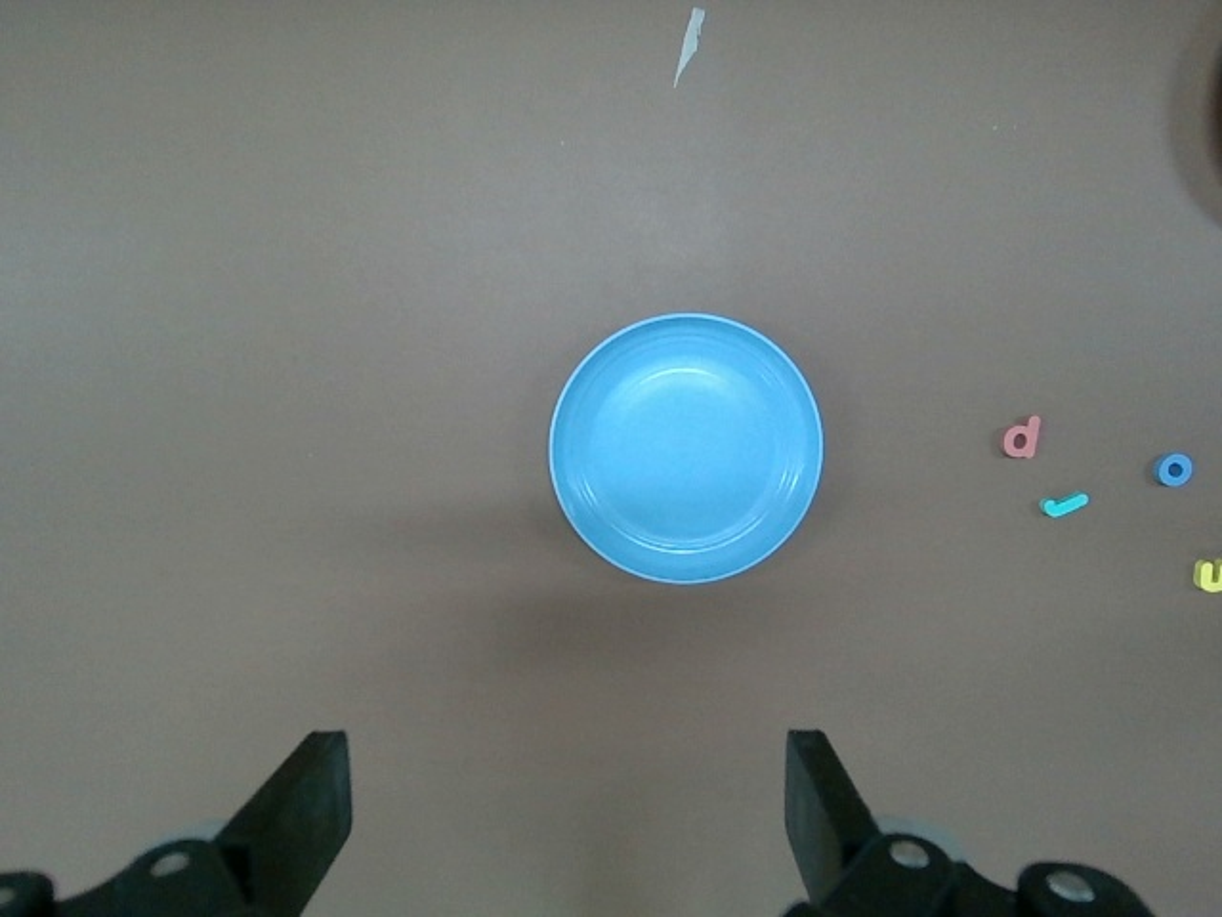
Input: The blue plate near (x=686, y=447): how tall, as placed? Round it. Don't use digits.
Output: two centimetres
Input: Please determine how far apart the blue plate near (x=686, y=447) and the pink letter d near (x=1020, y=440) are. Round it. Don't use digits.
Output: twenty-five centimetres
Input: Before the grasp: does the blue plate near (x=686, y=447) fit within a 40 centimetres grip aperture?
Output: yes
